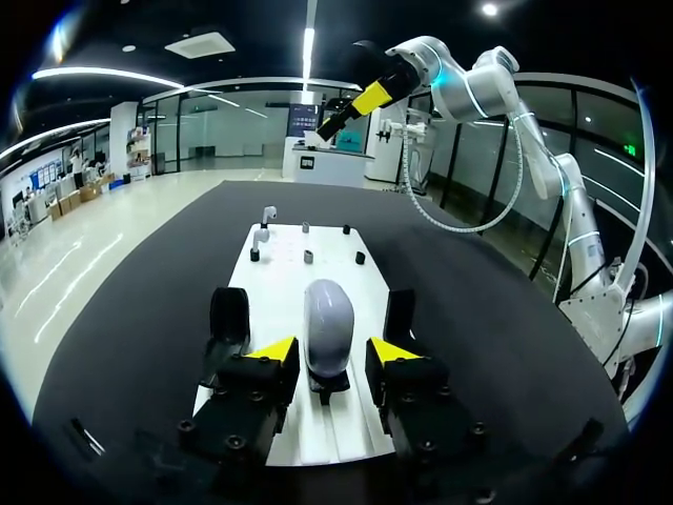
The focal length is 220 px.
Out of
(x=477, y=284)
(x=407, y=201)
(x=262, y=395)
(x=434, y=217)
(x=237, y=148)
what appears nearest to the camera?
(x=262, y=395)

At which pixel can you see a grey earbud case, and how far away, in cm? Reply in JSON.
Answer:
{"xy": [329, 327], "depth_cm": 9.3}

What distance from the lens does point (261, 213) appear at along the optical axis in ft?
1.248

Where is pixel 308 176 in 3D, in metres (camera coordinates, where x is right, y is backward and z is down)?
(-0.348, -2.322, -0.883)

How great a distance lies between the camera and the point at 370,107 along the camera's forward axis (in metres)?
0.197

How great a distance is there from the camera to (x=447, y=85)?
0.284 m

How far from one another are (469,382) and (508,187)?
2.893 metres

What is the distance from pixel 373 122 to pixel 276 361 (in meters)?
4.780

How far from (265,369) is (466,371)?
154mm

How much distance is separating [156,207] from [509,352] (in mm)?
3229

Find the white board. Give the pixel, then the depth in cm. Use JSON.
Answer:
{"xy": [317, 425], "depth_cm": 9.6}

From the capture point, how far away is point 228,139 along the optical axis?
4.038 meters

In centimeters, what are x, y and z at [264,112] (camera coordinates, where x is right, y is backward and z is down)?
(-167.1, -393.9, -318.5)

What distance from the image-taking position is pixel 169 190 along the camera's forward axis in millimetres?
2716

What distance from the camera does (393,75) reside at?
0.194 m

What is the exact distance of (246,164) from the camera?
172.30 inches

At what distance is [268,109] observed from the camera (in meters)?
3.932

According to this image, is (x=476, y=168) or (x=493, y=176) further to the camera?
(x=476, y=168)

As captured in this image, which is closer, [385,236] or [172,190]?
[385,236]
